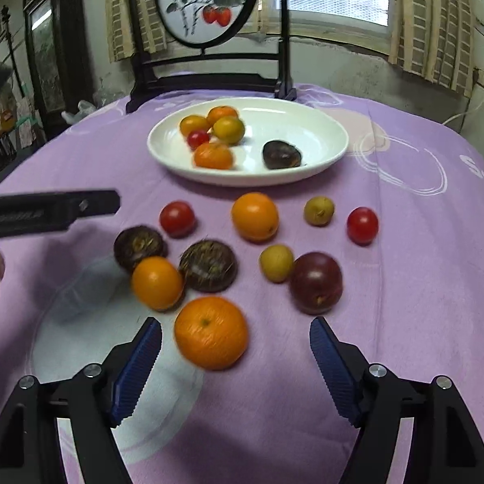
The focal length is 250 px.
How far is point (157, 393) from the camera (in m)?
0.14
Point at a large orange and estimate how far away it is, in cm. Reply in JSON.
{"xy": [210, 332], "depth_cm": 13.1}
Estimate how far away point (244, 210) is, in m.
0.19
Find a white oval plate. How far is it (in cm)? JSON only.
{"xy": [316, 121], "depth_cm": 31.8}
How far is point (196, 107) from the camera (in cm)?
35.2
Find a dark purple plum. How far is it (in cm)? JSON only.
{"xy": [315, 282], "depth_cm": 14.9}
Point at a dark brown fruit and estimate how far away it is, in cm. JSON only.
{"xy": [281, 154], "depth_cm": 24.4}
